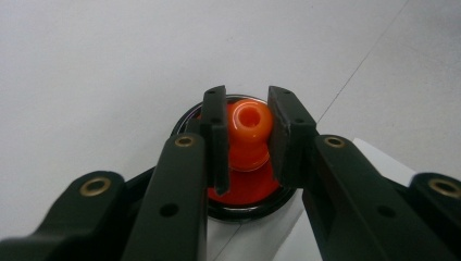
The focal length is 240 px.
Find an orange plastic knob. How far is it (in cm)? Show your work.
Pixel: (250, 116)
Edges: (250, 99), (250, 170)
Apparent size = 170 − 99 = 71 px
Actual size ≈ 3.1 cm
Distance = focal length × actual size ÷ apparent size = 240 × 3.1 ÷ 71 = 10.5 cm
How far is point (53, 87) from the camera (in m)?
0.148
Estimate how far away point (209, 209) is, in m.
0.103
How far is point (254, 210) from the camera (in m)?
0.103
